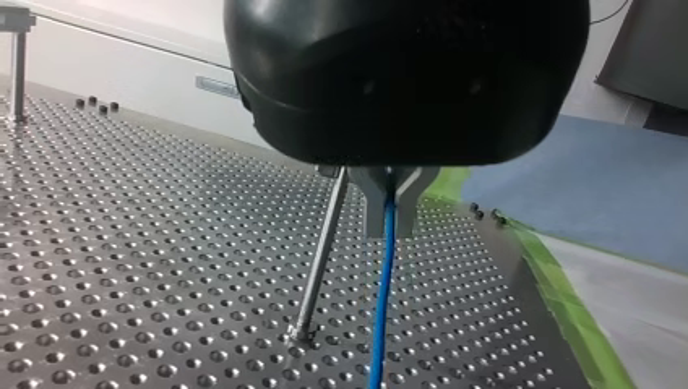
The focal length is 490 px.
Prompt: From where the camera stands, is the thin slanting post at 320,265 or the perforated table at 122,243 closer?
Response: thin slanting post

